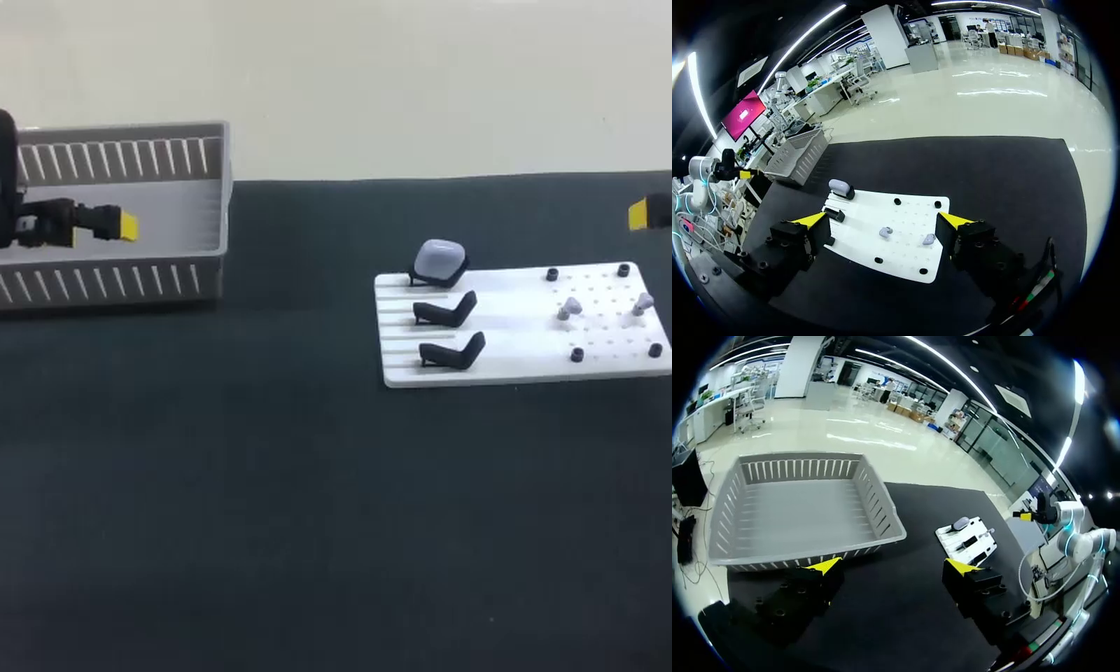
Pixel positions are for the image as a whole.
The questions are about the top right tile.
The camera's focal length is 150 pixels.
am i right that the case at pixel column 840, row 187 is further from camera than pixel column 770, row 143 no
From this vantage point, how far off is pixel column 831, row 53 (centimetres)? about 470.4 cm
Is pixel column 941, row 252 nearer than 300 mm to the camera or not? yes
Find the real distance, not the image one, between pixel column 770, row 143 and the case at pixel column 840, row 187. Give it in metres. about 2.127 m
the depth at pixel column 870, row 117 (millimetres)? about 2419 mm
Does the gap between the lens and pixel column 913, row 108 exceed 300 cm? no
